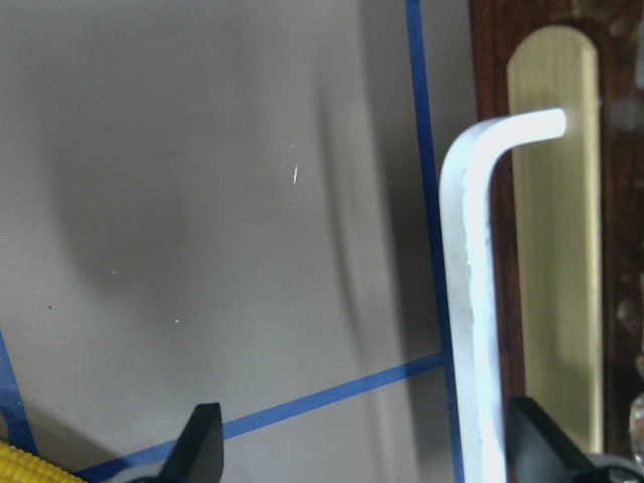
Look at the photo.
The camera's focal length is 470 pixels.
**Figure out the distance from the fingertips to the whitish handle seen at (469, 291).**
~6.2 cm

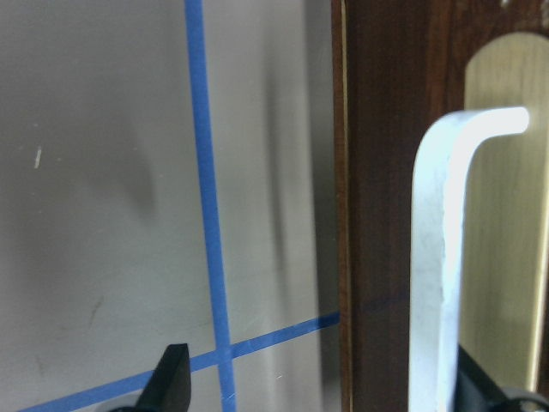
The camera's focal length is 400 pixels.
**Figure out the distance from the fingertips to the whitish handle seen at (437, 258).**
~6.8 cm

